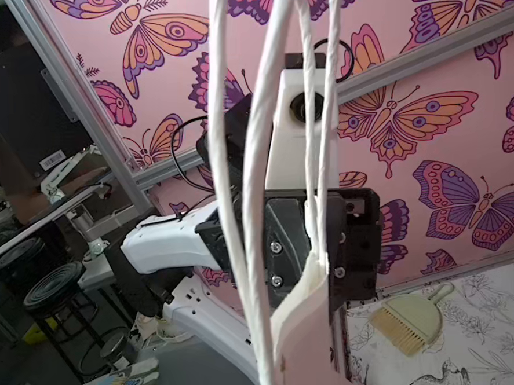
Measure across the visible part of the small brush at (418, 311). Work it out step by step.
True size ~ 15.4 cm
Endpoints: (389, 340), (449, 283)
Size in pixels = sqrt((449 - 389)**2 + (340 - 283)**2) = 83 px
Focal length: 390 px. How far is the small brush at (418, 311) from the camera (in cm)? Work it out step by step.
Depth = focal length * true size / size in pixels = 390 * 15.4 / 83 = 72.4 cm
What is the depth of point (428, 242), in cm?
80.2
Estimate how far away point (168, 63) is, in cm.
69.4
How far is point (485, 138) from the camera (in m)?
0.698
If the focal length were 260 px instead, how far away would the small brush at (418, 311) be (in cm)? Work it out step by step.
Depth = focal length * true size / size in pixels = 260 * 15.4 / 83 = 48.2 cm
